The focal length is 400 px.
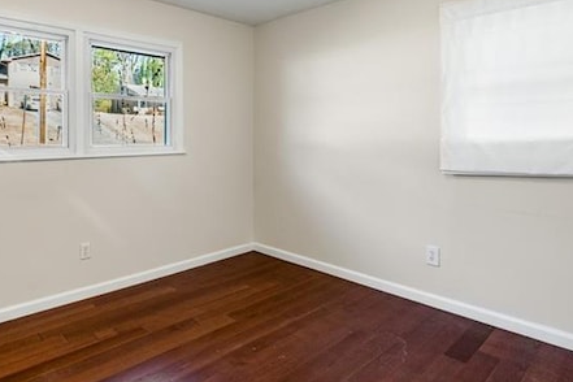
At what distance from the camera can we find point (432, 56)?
2.78m

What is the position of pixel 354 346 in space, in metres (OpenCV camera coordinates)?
(0.40, 0.91, 2.43)

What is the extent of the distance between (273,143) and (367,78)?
1225mm

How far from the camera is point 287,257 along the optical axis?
13.1 feet

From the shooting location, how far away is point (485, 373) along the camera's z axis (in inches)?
85.9

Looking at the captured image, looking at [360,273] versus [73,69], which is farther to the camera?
[360,273]

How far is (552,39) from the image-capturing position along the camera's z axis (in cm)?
224

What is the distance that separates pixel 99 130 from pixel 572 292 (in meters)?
3.41

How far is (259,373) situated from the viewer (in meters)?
2.16

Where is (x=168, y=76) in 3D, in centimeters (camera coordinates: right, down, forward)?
(-107, -105, 350)

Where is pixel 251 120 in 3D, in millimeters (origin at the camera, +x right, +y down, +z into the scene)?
(-376, -760, 4160)

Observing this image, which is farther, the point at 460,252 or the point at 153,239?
the point at 153,239

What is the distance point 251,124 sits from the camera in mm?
4171

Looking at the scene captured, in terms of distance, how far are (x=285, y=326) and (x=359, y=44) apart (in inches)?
87.8

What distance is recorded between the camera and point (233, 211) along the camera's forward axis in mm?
4093

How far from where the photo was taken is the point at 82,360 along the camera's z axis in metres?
2.24

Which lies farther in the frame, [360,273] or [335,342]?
[360,273]

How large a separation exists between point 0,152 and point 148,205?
114cm

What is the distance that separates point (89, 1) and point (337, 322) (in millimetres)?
2932

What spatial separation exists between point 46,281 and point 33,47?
1.67 metres

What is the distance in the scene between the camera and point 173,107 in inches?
138
